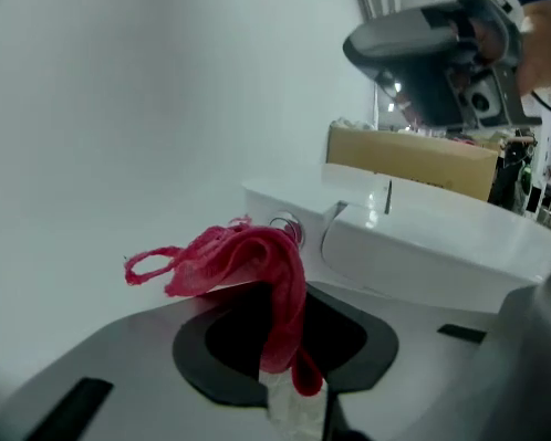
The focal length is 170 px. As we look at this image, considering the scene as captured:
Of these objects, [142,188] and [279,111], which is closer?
[142,188]

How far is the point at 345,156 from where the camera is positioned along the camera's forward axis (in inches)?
28.37

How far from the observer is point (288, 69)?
1.130 ft

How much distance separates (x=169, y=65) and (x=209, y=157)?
15.2 cm

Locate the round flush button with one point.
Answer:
(286,228)

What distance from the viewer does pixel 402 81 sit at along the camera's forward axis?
0.280ft

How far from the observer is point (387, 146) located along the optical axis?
1.975 feet

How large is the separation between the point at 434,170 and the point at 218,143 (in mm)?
816

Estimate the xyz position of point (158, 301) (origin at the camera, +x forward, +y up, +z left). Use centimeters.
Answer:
(24.2, -14.0, 19.5)

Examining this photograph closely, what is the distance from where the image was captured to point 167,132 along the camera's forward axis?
18.8 centimetres

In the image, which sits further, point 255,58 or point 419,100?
point 255,58

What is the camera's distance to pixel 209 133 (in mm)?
242

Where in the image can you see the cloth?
(247, 261)

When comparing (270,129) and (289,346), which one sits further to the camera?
(270,129)

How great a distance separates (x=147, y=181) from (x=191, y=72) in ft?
0.565

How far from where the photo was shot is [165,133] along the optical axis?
0.186 m

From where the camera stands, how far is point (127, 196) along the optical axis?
0.564 ft

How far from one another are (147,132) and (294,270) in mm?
234

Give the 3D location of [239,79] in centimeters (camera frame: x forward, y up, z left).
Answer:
(24.6, 26.2, 7.1)
